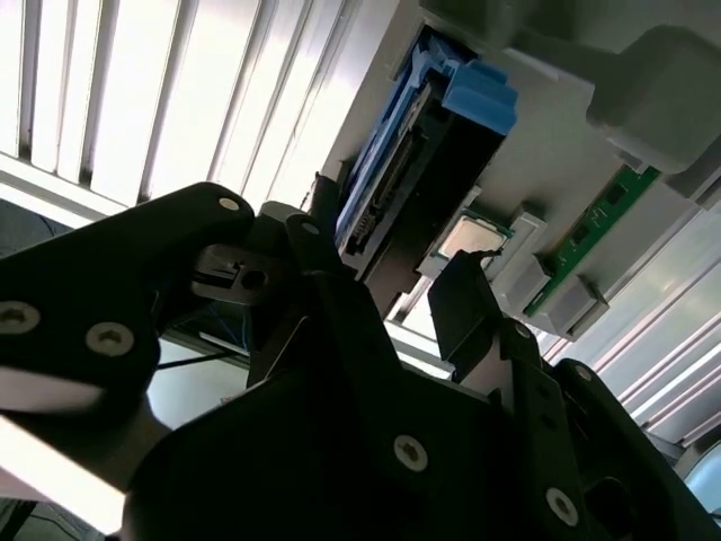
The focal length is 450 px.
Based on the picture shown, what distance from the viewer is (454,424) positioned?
3.13 inches

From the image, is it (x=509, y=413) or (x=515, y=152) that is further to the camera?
(x=515, y=152)

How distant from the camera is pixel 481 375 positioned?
11.0 centimetres

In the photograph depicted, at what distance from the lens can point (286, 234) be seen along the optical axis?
0.11 meters

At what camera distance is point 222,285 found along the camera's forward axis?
10.5cm

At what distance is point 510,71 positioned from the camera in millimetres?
233

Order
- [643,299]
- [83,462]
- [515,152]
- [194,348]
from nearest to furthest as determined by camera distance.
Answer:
[83,462] < [515,152] < [643,299] < [194,348]

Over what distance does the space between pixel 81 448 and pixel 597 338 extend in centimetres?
34.8

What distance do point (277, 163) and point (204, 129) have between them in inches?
1.91

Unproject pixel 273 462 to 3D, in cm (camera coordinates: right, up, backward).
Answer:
(-1.2, -2.7, -6.3)

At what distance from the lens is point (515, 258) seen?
0.932 ft

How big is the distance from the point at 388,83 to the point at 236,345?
46.06 inches

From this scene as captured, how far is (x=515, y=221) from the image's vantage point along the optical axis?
27.0 cm

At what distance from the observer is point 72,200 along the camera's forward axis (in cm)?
30.9

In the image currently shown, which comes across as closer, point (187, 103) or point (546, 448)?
point (546, 448)

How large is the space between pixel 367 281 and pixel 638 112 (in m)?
0.08

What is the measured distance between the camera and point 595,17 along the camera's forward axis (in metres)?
0.22

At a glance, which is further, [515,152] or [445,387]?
[515,152]

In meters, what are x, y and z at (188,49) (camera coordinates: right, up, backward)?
(-0.096, 0.123, -0.248)

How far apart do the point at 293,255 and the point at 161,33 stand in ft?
0.70

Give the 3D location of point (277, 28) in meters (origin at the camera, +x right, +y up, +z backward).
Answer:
(-0.044, 0.129, -0.239)

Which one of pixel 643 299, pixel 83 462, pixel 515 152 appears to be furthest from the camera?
pixel 643 299

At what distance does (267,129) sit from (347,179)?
0.194ft
